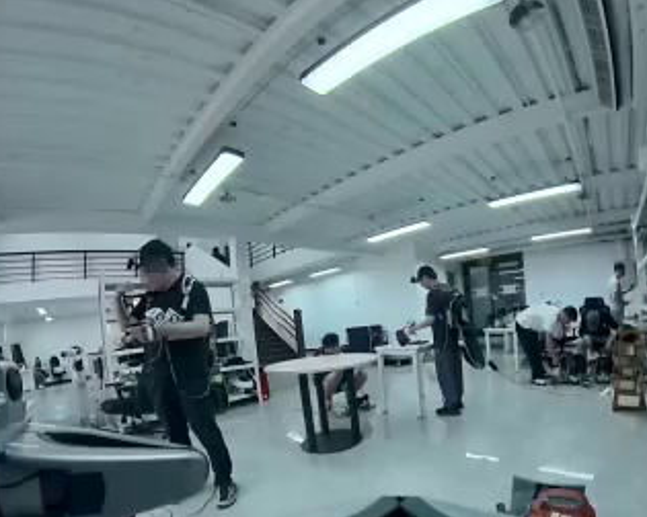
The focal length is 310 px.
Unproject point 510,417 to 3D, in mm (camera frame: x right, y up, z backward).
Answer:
(1701, -1428, -2253)

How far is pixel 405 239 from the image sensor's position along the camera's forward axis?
5054mm

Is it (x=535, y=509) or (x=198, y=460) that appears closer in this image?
(x=198, y=460)

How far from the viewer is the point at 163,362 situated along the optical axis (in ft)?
5.656

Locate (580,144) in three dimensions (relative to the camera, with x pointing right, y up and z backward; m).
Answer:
(2.763, 1.498, -2.829)

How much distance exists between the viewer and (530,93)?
227.6cm

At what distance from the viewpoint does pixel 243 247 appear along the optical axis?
5.178m

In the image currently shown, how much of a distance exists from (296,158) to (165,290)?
2.143 metres

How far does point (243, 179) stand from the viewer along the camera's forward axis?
385.0 cm

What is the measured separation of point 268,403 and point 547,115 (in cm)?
471.1

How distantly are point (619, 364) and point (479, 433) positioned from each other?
5.696 feet

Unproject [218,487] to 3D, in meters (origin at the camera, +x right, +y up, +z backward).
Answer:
(-0.752, -1.386, -1.658)

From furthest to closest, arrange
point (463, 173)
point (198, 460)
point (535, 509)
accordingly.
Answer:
1. point (463, 173)
2. point (535, 509)
3. point (198, 460)

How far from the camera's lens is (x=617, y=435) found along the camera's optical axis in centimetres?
137.5

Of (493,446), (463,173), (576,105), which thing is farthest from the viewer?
(463,173)

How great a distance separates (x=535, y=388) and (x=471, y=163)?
2.933 metres

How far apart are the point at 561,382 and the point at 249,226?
17.020 ft

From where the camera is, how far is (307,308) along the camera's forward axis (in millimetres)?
5698

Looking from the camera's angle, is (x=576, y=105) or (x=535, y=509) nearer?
(x=535, y=509)

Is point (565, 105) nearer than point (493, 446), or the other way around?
point (493, 446)

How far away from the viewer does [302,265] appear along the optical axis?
5.540m

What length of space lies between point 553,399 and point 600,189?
3.357m

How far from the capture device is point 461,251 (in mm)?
4926
